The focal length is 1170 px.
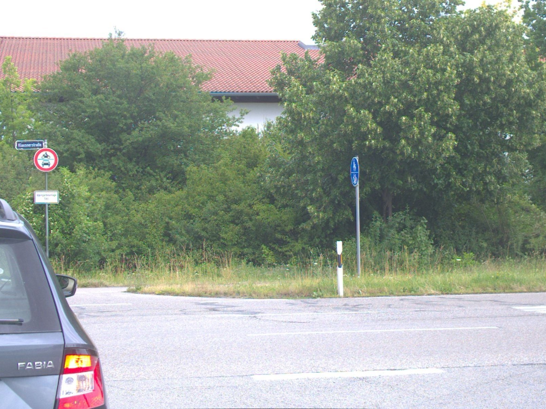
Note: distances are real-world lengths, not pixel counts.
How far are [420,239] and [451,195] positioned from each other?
5.80ft

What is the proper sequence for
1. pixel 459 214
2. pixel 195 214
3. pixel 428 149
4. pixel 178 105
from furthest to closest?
pixel 178 105
pixel 195 214
pixel 459 214
pixel 428 149

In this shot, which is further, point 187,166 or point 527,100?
point 187,166

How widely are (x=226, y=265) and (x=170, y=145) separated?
8202 millimetres

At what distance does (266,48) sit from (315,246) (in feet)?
90.3

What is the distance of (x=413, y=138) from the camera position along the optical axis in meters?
29.3

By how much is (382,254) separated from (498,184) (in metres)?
3.77

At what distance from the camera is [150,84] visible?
35892mm

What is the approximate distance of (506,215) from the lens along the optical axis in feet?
115

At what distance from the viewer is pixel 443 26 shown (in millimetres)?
31149

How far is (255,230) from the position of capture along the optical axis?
32.2m

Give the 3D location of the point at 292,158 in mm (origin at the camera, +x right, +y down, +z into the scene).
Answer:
(546, -1290, 32959)

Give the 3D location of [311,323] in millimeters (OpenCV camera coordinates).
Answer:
(506, 1578, 15592)

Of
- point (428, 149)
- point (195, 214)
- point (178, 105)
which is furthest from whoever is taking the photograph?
point (178, 105)

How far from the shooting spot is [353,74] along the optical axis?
98.4 feet

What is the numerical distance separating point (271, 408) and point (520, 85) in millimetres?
22626

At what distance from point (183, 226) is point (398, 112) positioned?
7615mm

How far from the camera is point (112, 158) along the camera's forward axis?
36171mm

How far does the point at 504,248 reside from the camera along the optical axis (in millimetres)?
33656

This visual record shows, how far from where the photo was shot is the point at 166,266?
31873mm

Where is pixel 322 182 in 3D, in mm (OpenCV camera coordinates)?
(1277, -552, 29784)

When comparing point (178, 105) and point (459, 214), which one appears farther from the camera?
point (178, 105)
